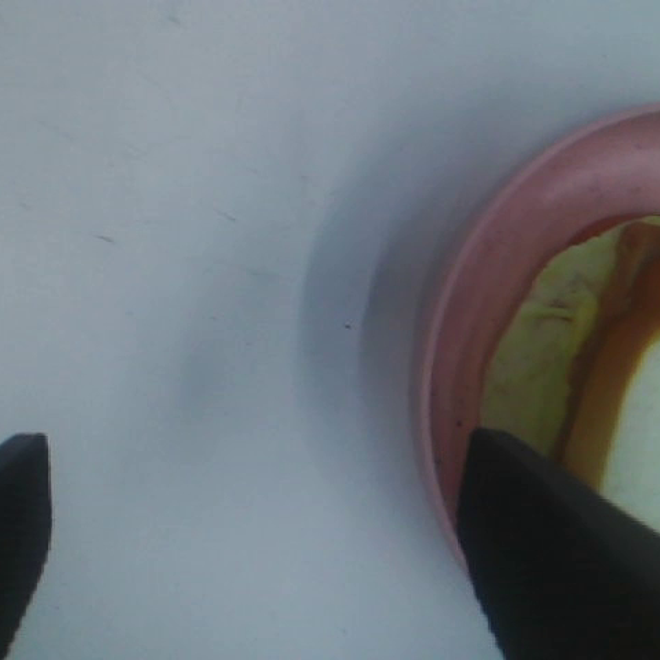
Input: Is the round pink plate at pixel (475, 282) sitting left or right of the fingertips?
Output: Right
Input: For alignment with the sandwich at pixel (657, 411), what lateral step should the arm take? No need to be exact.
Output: 13 cm to the right
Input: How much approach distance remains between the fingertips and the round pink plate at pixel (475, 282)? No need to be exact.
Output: 14 cm
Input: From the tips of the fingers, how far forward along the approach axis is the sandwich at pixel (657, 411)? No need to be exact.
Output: 9 cm
